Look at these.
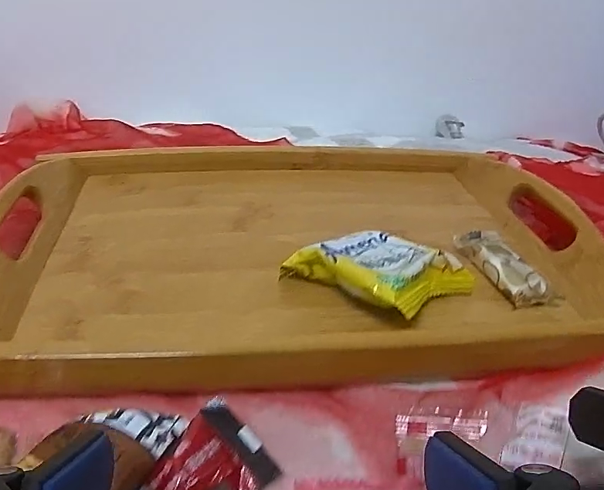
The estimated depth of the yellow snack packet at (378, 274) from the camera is 27.5 centimeters.
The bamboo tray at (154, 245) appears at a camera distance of 33.9 centimeters.
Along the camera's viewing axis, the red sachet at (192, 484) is 18.2 centimeters out.
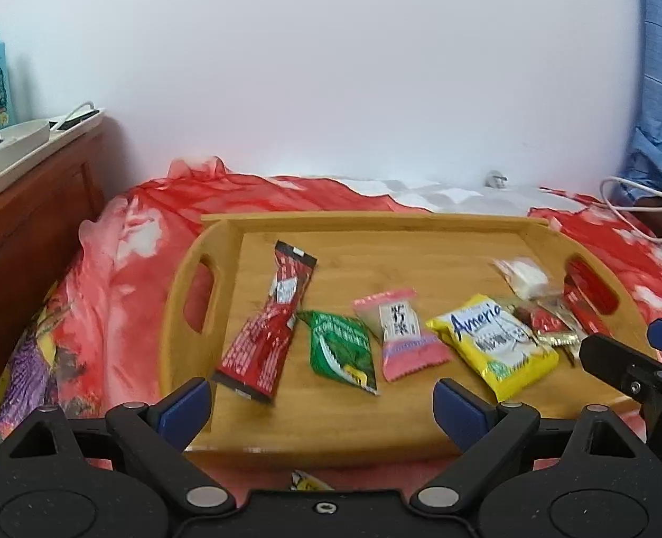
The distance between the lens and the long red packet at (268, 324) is 25.4 centimeters.
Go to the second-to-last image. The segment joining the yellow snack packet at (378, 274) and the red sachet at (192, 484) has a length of 13.6 centimeters.
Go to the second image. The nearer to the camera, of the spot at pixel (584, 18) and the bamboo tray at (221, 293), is the bamboo tray at (221, 293).
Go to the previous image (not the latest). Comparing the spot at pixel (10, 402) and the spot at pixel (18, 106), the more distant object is the spot at pixel (18, 106).
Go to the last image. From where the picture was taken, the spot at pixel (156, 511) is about 5.1 centimeters away.
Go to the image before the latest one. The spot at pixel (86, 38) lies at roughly 61.5 centimeters from the camera.
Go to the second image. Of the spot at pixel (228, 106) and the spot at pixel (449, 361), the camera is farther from the spot at pixel (228, 106).
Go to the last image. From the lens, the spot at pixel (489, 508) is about 5.3 centimeters away.
